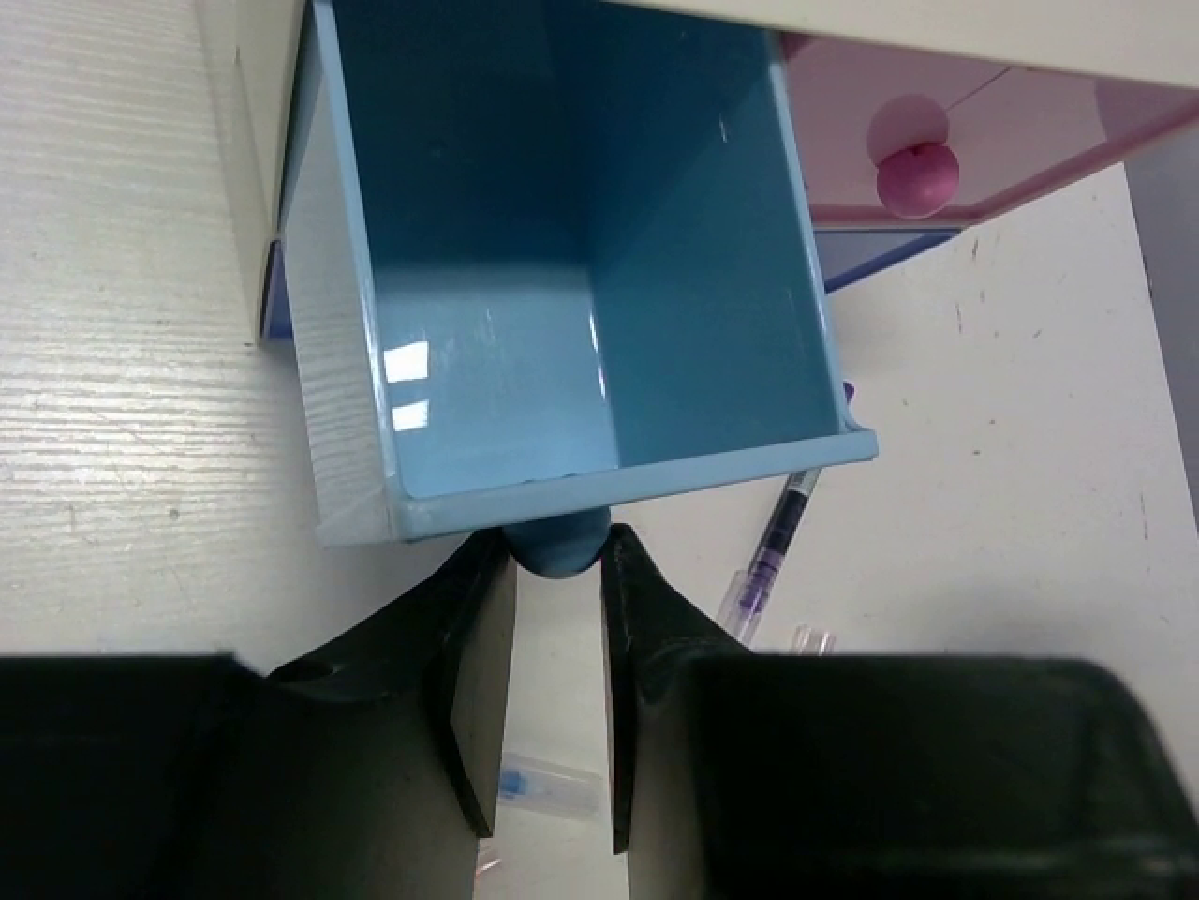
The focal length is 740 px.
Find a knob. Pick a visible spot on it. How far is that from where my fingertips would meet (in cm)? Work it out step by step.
Where the fingertips would meet: pixel (558, 540), depth ≈ 14.9 cm
Knob: pixel (559, 546), depth ≈ 12.8 cm
Forward = object depth - fingertip depth = 12.8 - 14.9 = -2.1 cm
Right of the fingertips ≈ 0.1 cm
Down from the fingertips ≈ -0.1 cm
Distance = √(forward² + right² + down²) = √((-2.1)² + 0.1² + (-0.1)²) = 2.1 cm
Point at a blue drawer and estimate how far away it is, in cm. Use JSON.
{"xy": [562, 282], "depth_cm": 17.6}
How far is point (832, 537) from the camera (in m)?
0.310
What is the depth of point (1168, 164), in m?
0.482
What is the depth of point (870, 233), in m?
0.234
